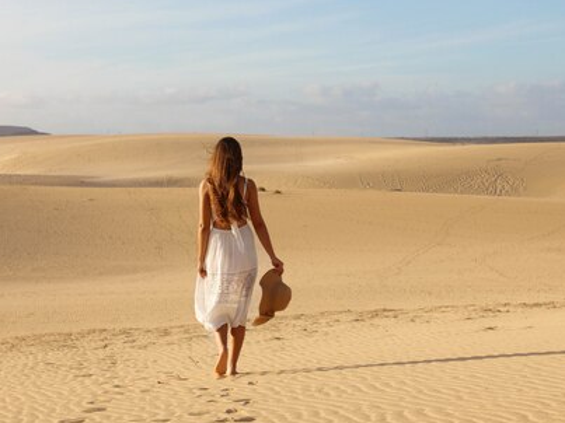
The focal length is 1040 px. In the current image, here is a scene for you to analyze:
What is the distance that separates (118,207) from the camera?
29.6m

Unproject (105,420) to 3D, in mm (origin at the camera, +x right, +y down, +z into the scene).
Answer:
(-1285, 1525, 7631)

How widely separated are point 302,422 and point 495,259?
661 inches

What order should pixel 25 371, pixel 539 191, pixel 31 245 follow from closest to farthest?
pixel 25 371, pixel 31 245, pixel 539 191

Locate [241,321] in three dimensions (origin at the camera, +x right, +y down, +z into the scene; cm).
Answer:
(-35, 94, 893)

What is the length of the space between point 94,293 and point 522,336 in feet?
32.2

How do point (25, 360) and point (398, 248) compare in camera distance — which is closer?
point (25, 360)

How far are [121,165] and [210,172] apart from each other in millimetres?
59007

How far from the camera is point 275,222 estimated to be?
2791 centimetres

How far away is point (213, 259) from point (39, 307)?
9596mm

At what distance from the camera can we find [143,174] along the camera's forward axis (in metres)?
59.1

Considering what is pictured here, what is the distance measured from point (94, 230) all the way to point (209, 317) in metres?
18.3

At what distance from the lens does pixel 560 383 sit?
7946mm

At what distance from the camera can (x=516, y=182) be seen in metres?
50.7

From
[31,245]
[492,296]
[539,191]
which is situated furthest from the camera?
[539,191]

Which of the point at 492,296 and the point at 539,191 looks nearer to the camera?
the point at 492,296

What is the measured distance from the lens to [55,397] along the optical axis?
899 cm

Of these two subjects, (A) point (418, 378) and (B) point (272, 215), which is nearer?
(A) point (418, 378)

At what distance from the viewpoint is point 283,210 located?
29.5 m

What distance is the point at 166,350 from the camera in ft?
39.8

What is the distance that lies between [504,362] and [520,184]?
4217 centimetres

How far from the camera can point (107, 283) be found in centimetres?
2077

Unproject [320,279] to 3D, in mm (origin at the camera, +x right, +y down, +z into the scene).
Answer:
(751, 1347, 20618)
